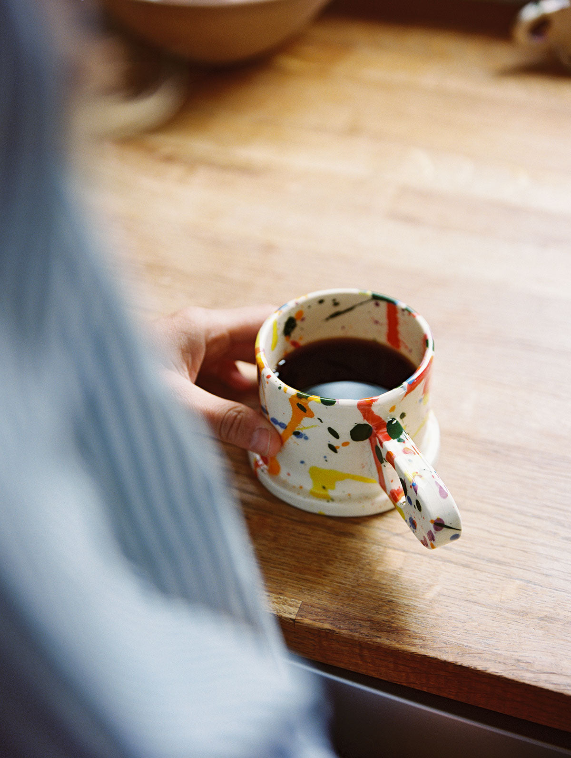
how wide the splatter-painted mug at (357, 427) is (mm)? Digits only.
90
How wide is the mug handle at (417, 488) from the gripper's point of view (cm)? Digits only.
2.3
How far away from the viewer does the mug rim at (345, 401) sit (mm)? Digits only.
461
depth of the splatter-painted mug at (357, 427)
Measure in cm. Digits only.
46.7
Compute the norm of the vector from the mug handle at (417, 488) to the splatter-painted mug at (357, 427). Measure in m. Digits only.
0.045
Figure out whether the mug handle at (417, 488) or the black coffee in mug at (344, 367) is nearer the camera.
mug handle
